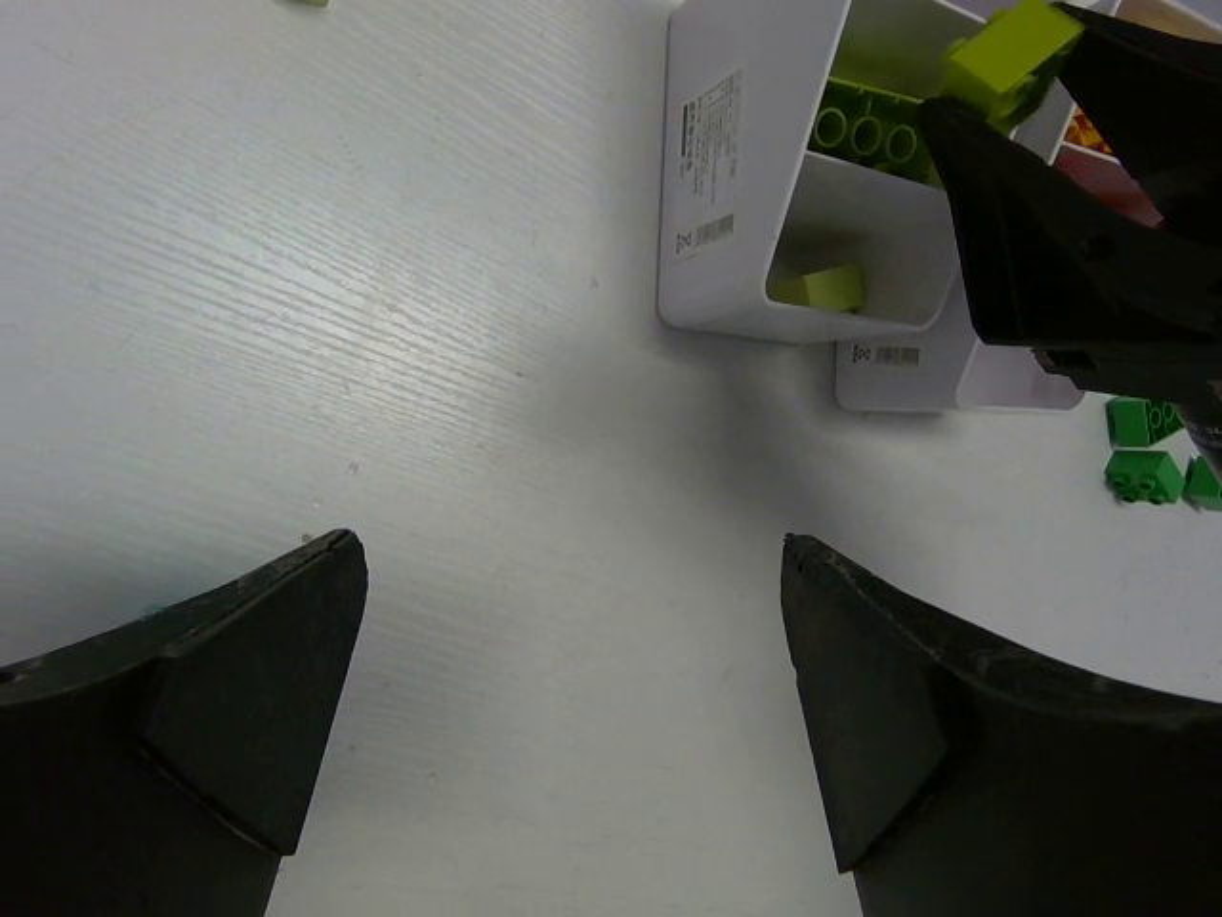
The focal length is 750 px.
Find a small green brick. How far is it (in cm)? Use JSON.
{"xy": [1138, 476], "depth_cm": 47.8}
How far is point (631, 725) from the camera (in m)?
0.334
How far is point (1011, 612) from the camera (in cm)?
45.6
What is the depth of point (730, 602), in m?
0.357
